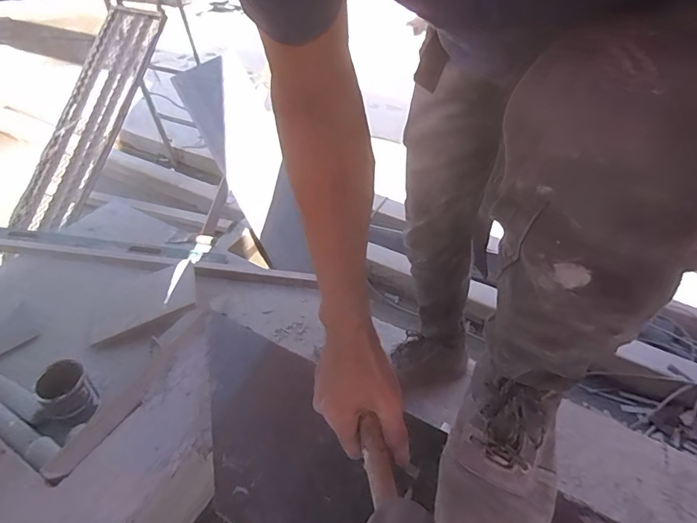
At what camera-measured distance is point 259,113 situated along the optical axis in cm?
213.2

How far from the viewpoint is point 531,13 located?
195 mm

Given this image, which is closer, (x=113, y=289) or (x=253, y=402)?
(x=253, y=402)

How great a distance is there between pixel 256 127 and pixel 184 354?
5.575 feet

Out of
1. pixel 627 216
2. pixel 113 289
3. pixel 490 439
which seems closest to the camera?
pixel 627 216

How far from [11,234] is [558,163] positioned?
184.0 cm

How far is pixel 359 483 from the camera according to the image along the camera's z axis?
1.733 feet

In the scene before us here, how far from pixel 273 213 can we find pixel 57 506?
1.77 m

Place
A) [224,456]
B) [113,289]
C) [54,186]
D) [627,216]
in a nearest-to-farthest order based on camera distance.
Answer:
[627,216]
[224,456]
[113,289]
[54,186]

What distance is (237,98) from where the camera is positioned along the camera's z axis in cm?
205.6

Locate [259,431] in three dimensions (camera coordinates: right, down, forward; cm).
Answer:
(-11.7, 21.4, 56.5)

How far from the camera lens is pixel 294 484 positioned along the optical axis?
0.53 metres

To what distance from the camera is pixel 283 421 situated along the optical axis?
1.882 ft

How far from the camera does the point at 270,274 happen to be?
1.41 meters

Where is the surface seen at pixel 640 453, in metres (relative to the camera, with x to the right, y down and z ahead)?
(0.638, 0.414, 1.034)

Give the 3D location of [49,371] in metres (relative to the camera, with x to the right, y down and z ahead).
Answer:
(-0.679, 0.245, 0.954)

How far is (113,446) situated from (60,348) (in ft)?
2.53

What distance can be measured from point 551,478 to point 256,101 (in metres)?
2.05

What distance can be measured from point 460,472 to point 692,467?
0.86 meters

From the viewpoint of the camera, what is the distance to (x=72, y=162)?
7.684 ft

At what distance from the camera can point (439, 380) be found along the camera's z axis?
1.08m

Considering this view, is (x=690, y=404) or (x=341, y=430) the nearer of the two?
(x=341, y=430)

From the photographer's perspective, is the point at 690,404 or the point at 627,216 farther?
the point at 690,404
